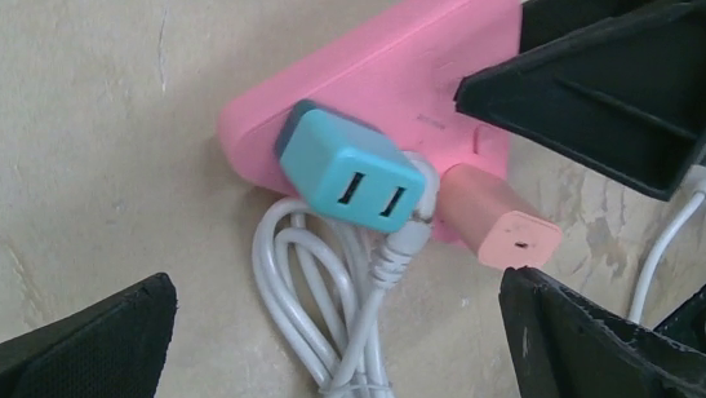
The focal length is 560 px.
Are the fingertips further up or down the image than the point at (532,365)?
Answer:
up
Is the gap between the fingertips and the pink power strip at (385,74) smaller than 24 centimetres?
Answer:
yes
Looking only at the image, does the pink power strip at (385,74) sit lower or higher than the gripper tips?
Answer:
higher
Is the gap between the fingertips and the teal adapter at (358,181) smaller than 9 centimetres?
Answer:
yes
